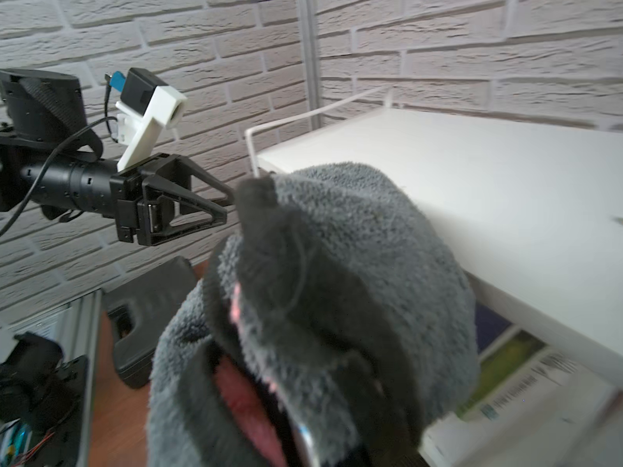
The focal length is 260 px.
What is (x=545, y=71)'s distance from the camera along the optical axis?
14.90 inches

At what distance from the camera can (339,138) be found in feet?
0.94

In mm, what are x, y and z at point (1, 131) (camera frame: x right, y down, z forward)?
(-315, -97, 246)

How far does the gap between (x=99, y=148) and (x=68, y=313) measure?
1.802 ft

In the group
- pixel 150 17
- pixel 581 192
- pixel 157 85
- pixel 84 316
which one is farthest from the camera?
pixel 84 316

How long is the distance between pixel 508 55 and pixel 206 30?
1.931 ft

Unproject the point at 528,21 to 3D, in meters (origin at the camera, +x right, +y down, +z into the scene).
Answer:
(0.295, -0.270, 0.373)

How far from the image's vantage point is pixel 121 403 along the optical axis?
17.47 inches

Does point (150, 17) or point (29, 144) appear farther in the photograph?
point (150, 17)

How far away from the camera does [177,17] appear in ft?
1.76

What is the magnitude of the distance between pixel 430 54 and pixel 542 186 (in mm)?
442

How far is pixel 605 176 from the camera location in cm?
16.0

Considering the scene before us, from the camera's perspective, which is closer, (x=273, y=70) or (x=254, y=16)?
(x=254, y=16)

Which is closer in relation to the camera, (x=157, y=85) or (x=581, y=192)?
(x=581, y=192)

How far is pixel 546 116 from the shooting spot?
15.50 inches

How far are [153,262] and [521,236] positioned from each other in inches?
32.03

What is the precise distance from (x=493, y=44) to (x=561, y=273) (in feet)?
1.47

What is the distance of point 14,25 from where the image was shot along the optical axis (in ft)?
1.34

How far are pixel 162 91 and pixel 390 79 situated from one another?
19.70 inches

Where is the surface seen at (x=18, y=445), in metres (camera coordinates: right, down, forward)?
(-0.476, 0.322, 0.399)

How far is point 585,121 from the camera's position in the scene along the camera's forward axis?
1.199 ft

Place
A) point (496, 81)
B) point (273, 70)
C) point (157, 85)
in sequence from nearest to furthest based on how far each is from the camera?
point (157, 85) → point (496, 81) → point (273, 70)

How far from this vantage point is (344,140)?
0.905 feet
